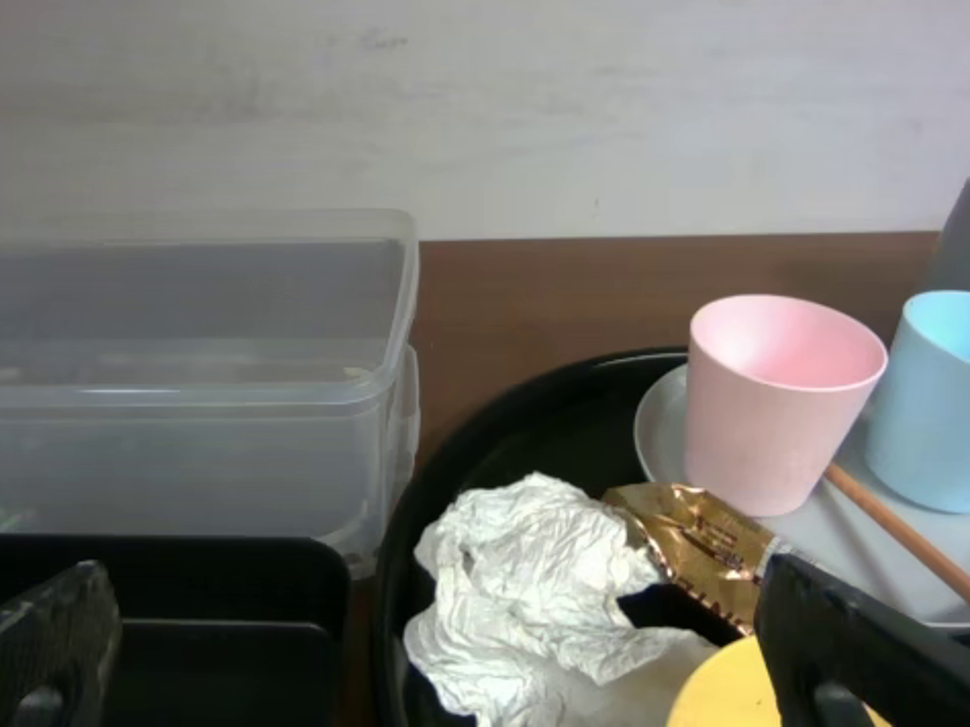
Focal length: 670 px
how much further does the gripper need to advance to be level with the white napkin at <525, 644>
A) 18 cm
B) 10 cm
B)
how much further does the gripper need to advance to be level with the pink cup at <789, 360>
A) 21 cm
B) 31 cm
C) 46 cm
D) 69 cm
A)
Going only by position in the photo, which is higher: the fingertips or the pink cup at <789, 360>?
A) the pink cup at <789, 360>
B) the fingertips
A)
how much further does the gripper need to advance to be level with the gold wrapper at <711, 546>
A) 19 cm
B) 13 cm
B)
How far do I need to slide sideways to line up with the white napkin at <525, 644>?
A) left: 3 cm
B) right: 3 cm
B)
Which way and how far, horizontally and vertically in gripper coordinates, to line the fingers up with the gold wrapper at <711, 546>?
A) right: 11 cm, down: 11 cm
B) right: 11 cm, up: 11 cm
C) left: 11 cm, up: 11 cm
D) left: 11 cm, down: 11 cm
A)
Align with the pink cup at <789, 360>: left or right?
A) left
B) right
B)
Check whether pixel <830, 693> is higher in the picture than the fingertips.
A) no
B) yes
A)
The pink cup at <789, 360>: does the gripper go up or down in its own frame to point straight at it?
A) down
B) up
A)
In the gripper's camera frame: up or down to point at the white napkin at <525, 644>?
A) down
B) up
A)
